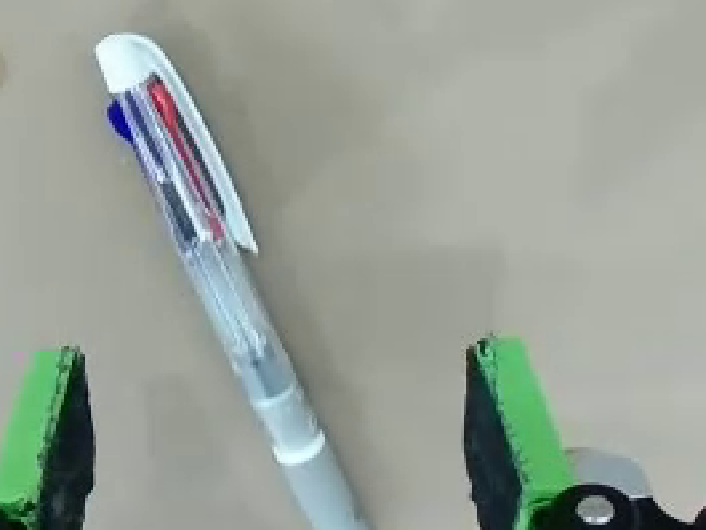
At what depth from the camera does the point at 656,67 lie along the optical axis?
0.181m

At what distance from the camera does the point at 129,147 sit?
17.2cm

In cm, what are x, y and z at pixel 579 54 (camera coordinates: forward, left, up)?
(17.7, -4.4, 3.9)

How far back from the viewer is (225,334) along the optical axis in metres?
0.187

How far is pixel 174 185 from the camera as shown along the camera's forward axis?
0.559ft

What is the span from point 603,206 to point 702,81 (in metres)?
0.032

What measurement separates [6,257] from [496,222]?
3.78 inches

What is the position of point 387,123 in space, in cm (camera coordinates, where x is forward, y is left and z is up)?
(17.8, -0.7, 2.6)

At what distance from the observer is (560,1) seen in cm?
17.2

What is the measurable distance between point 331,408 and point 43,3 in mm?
102

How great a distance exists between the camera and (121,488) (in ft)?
0.678

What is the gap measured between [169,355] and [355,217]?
0.047 metres

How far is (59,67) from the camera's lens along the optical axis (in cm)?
16.4

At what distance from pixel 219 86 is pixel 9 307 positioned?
2.43 inches

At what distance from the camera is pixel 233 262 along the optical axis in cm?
18.2

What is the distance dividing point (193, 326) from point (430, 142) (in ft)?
0.194

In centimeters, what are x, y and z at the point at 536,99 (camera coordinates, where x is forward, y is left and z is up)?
(18.0, -3.5, 3.1)

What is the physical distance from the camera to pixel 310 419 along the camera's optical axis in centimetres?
20.1
